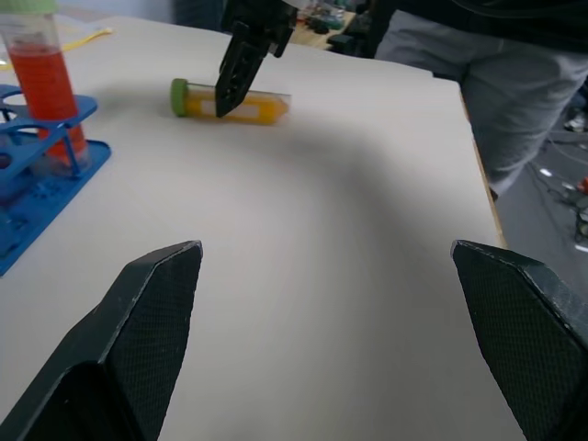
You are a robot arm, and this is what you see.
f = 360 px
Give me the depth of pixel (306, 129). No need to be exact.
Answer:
38 centimeters.
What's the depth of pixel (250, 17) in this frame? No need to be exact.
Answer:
30 centimeters.
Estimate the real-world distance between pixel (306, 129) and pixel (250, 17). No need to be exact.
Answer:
12 centimeters.
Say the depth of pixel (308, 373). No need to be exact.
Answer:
17 centimeters.
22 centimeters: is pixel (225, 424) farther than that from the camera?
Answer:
No.
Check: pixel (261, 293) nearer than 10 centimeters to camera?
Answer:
No.
